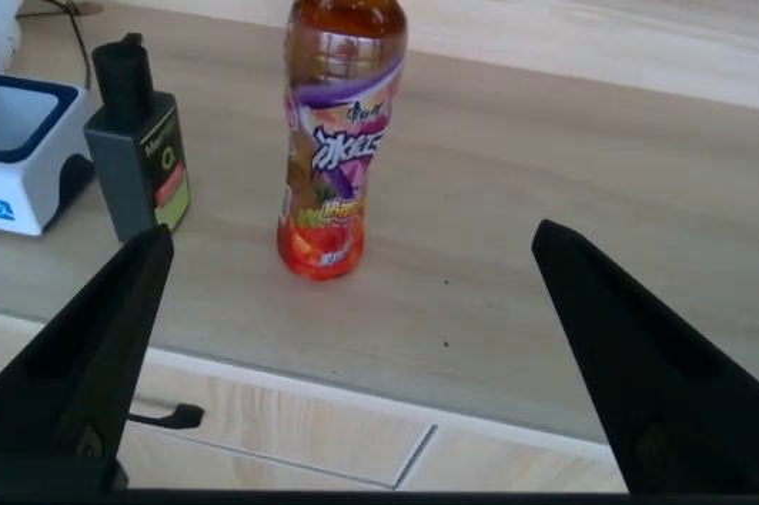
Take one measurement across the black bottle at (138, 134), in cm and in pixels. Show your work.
True size ~ 6.1 cm
Edges: (88, 148), (178, 124)
Size in pixels = sqrt((178 - 88)**2 + (148 - 124)**2) = 93 px
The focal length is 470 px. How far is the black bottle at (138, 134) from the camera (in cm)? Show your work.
Distance from the camera = focal length * true size / size in pixels = 470 * 6.1 / 93 = 30.8 cm
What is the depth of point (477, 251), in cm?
38.2
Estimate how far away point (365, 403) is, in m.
0.300
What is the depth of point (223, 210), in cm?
39.5
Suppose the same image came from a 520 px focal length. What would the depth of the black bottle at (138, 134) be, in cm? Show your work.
Distance from the camera = focal length * true size / size in pixels = 520 * 6.1 / 93 = 34.1 cm
